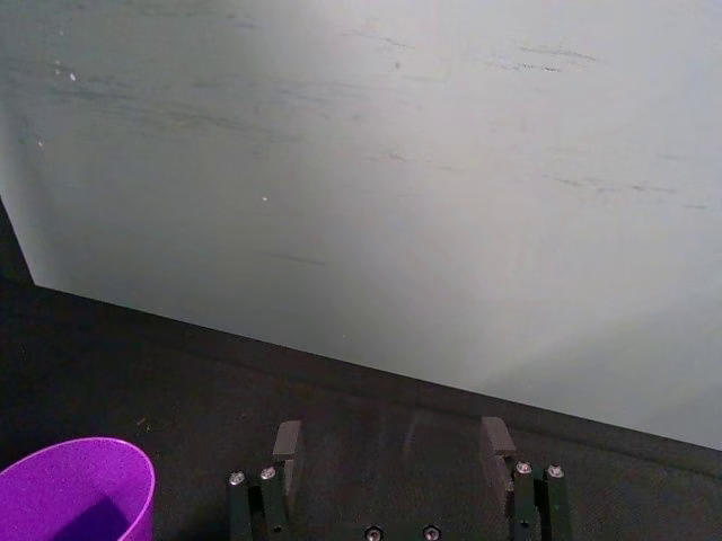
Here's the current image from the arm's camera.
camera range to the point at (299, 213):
68 cm
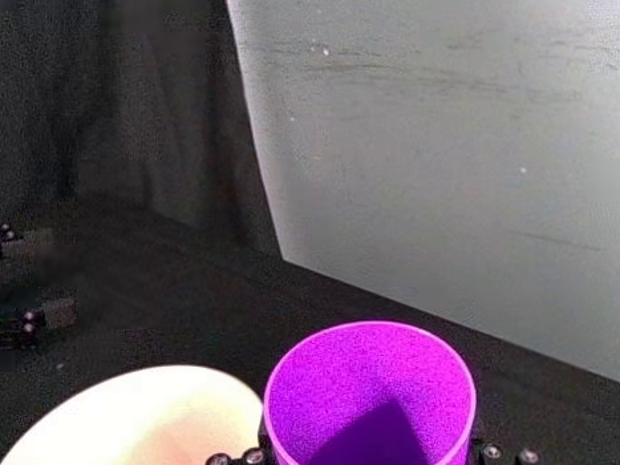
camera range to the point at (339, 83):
81 cm
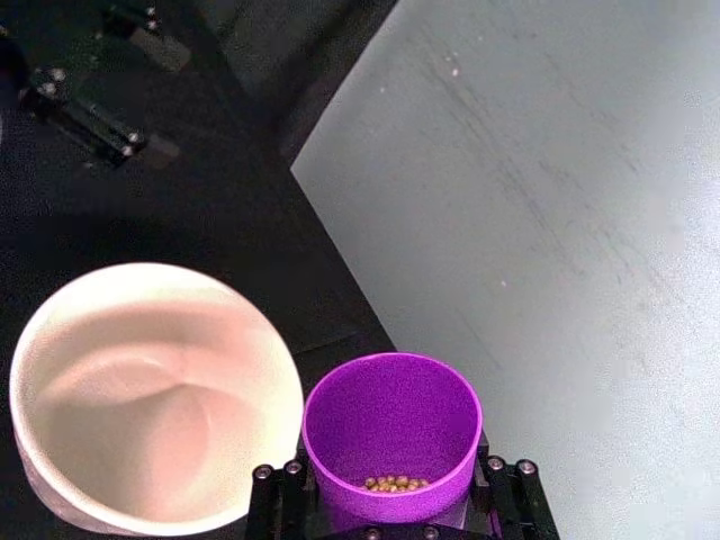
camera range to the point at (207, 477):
25 cm
